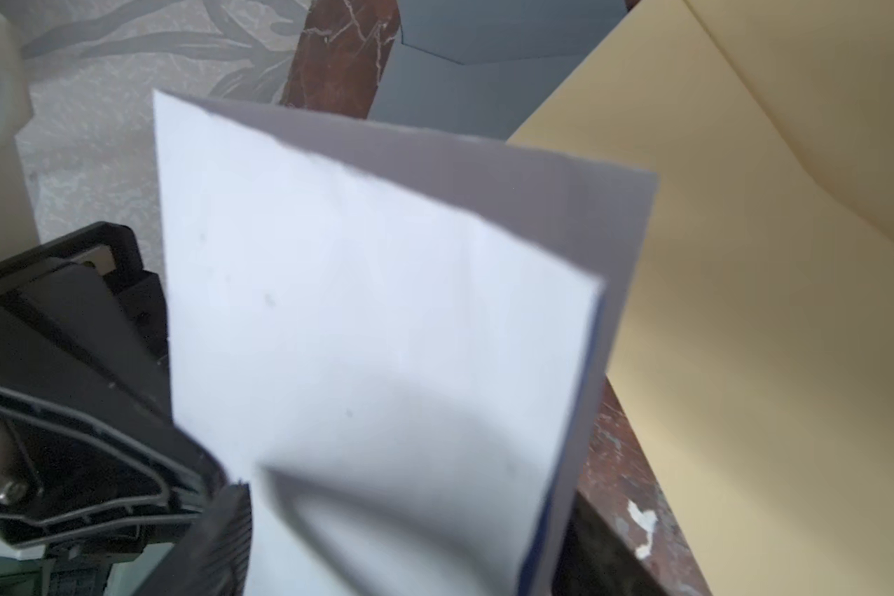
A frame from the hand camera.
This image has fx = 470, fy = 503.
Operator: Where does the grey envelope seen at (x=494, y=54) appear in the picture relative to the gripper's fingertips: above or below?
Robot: Above.
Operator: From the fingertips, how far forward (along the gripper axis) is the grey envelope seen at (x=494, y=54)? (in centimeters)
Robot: 24.6 cm.
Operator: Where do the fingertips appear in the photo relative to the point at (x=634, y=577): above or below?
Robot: Above.
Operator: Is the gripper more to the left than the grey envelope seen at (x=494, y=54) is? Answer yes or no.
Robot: Yes.
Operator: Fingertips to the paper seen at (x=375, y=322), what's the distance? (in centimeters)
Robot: 4.9 cm.
